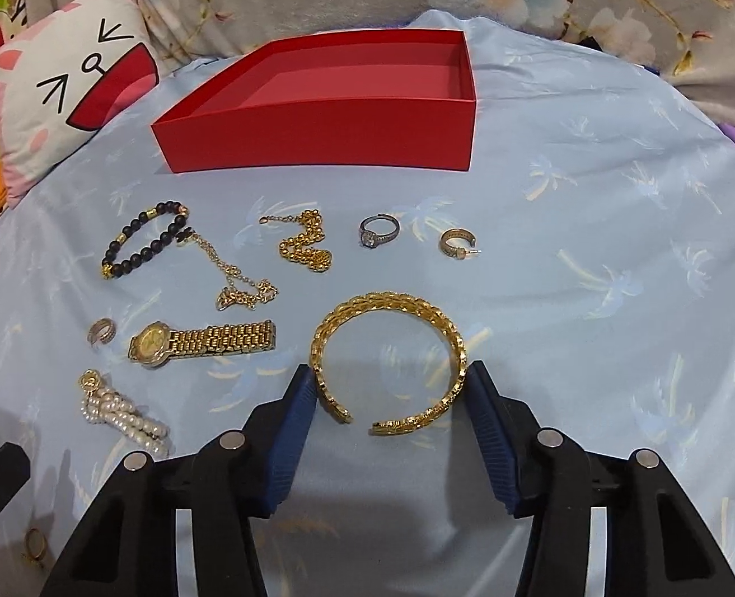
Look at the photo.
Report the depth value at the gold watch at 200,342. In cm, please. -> The camera is 14 centimeters from the gold watch at 200,342.
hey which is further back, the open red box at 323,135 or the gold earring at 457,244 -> The open red box is further away.
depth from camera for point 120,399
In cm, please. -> Estimated at 12 centimeters.
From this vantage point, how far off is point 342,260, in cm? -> It's about 17 centimeters away.
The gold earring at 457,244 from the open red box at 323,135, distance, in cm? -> It comes to 11 centimeters.
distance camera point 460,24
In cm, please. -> 36 centimeters from the camera.
